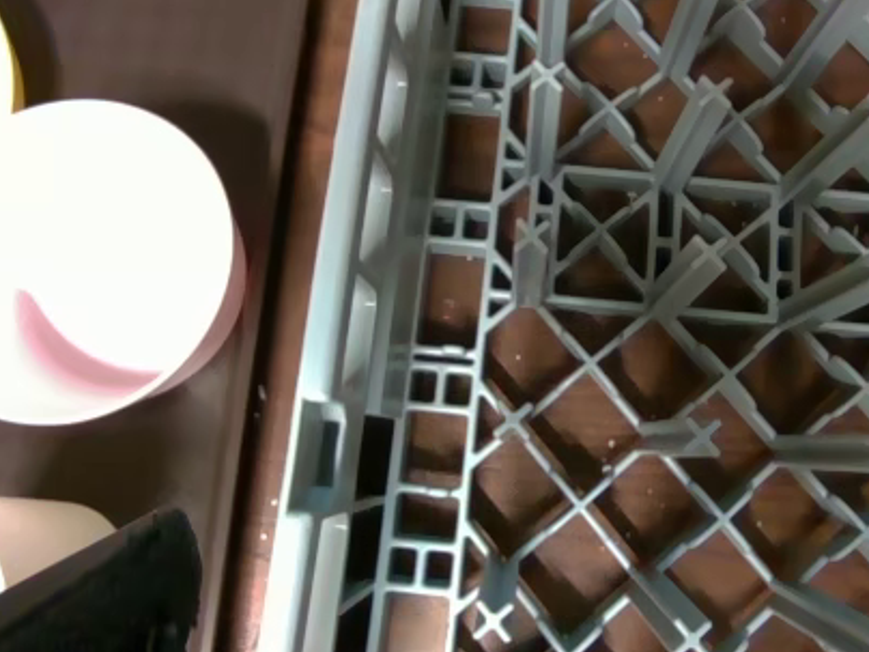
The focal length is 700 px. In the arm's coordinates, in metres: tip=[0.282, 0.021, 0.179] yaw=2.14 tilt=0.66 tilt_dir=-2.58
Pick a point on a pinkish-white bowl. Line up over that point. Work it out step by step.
Pinkish-white bowl: pixel (65, 259)
Where the gripper would land: (526, 508)
Gap right in the image ≈ -0.192 m
Gap up in the image ≈ 0.098 m
Image right, in the arm's axes = (cos(yaw), sin(yaw)) = (cos(2.14), sin(2.14)) = (-0.539, 0.842)
Image up, in the arm's axes = (-sin(yaw), cos(yaw)) = (-0.842, -0.539)
Move = gap right × image right + gap up × image up = -0.192 × (-0.539, 0.842) + 0.098 × (-0.842, -0.539) = (0.021, -0.214) m
Goal = tip + move = (0.282, 0.021) + (0.021, -0.214) = (0.303, -0.193) m
Distance to move = √(0.021² + (-0.214)²) = 0.215 m
Lined up before moving (within 0.02 m)? 0.215 ≥ 0.02, so no
